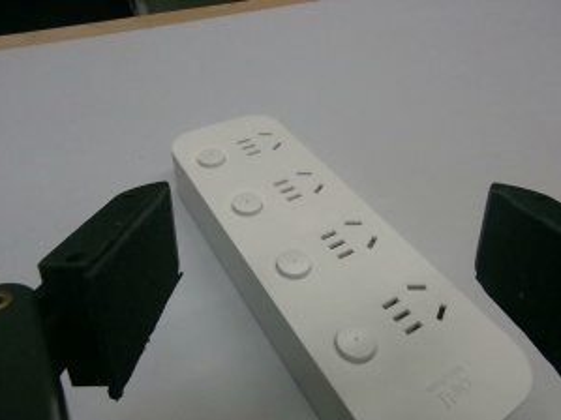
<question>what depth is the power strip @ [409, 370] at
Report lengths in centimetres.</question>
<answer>14 cm</answer>
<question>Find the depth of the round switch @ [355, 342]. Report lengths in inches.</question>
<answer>6 in</answer>
